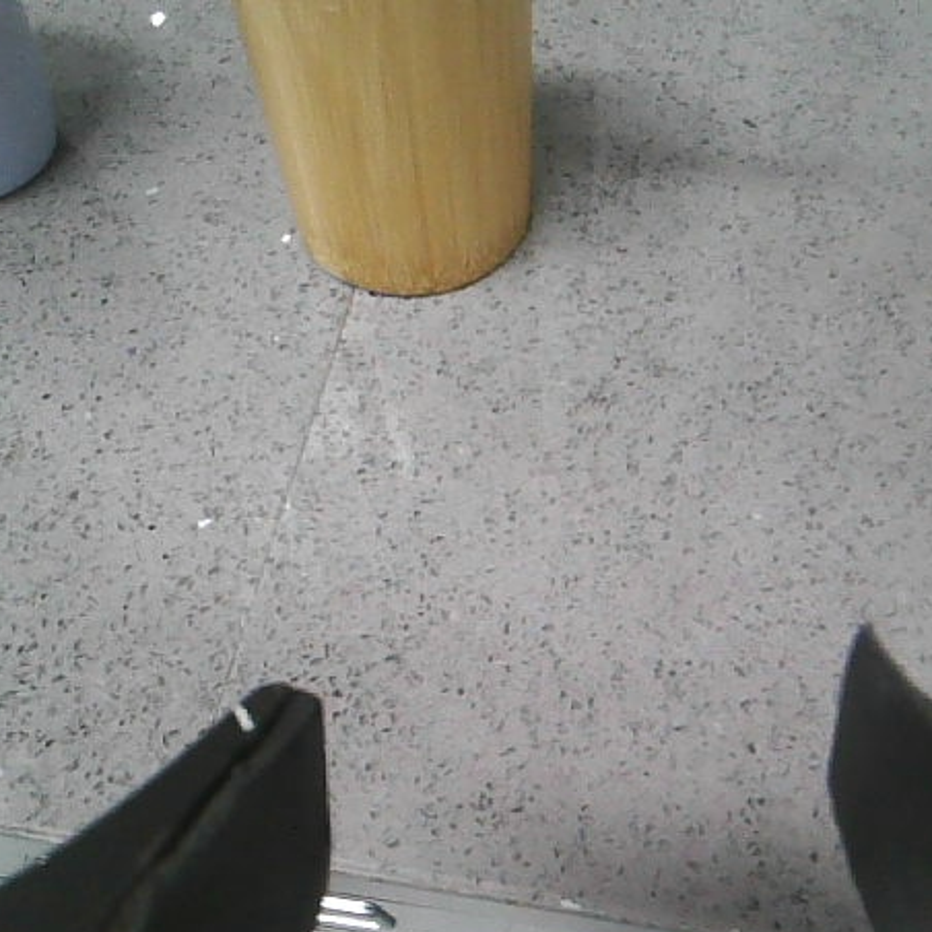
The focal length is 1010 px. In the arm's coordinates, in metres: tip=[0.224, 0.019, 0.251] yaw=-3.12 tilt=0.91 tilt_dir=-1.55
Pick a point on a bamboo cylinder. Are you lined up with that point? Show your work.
Bamboo cylinder: at (398, 102)
Where the gripper would land, going straight down: (585, 930)
Gap right in the image ≈ -0.043 m
Gap up in the image ≈ 0.189 m
Image right, in the arm's axes = (cos(yaw), sin(yaw)) = (cos(-3.12), sin(-3.12)) = (-1.000, -0.022)
Image up, in the arm's axes = (-sin(yaw), cos(yaw)) = (0.022, -1.000)
Move = gap right × image right + gap up × image up = -0.043 × (-1.000, -0.022) + 0.189 × (0.022, -1.000) = (0.047, -0.188) m
New position = tip + move = (0.224, 0.019) + (0.047, -0.188) = (0.271, -0.169) m
Distance to move = √(0.047² + (-0.188)²) = 0.194 m
Lined up (within 0.02 m)? 0.194 ≥ 0.02, so no
